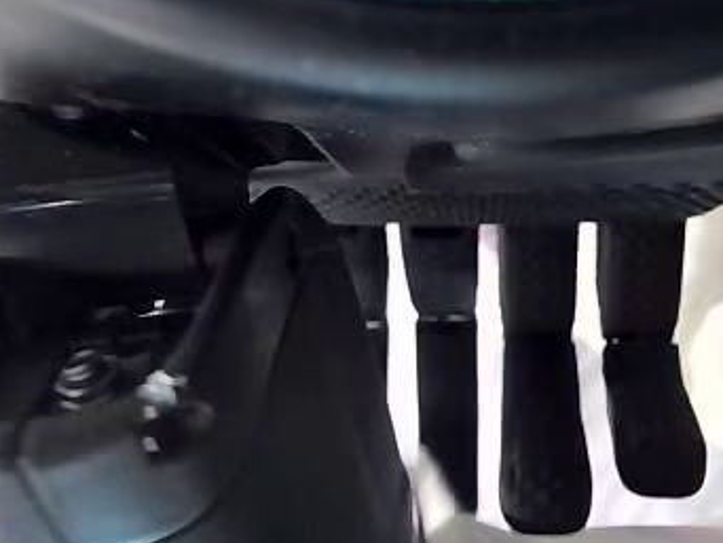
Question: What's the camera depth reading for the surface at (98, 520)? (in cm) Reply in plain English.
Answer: The camera is 4.9 cm from the surface at (98, 520).

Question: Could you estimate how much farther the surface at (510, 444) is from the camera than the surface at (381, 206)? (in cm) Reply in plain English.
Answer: It's 4.4 cm deeper.

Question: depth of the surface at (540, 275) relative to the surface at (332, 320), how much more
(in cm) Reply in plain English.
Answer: By about 6.3 cm.

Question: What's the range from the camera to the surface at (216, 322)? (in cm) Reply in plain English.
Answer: Estimated at 5.4 cm.

